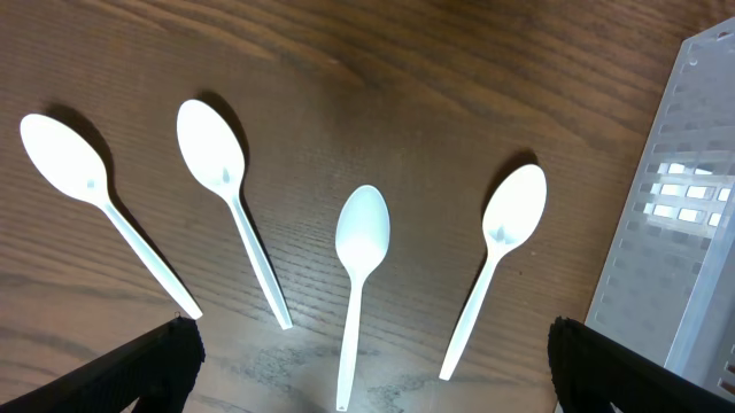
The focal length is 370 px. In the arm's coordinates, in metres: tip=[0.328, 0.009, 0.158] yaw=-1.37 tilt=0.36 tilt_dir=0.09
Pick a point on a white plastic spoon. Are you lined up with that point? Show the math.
White plastic spoon: at (363, 225)
Where the gripper would land: (358, 232)
Gap right in the picture ≈ 0.003 m
Gap up in the picture ≈ 0.005 m
Picture right, in the arm's axes = (cos(yaw), sin(yaw)) = (cos(-1.37), sin(-1.37)) = (0.199, -0.980)
Picture up, in the arm's axes = (-sin(yaw), cos(yaw)) = (0.980, 0.199)
Move = gap right × picture right + gap up × picture up = 0.003 × (0.199, -0.980) + 0.005 × (0.980, 0.199) = (0.005, -0.002) m
New position = tip + move = (0.328, 0.009) + (0.005, -0.002) = (0.333, 0.007) m
Length of the move = √(0.005² + (-0.002)²) = 0.005 m
Lined up (within 0.02 m)? 0.005 < 0.02, so yes
